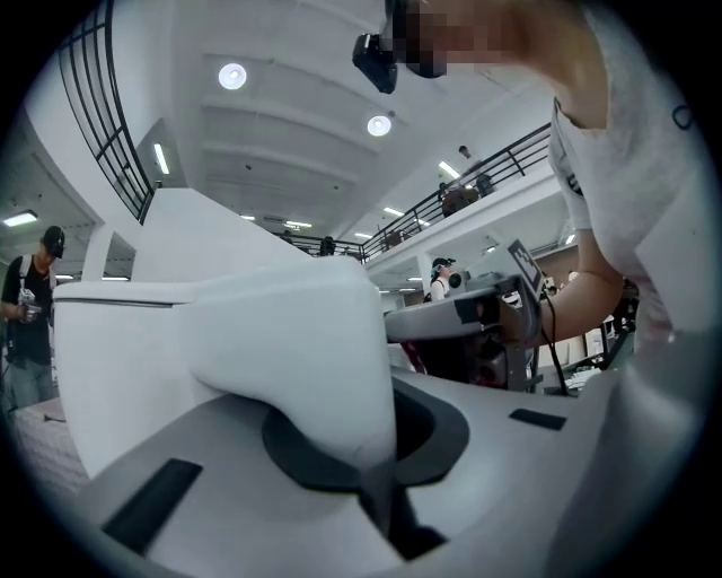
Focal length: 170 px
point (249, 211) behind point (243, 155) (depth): 7 feet.
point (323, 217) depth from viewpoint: 22 feet.
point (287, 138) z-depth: 11 feet.
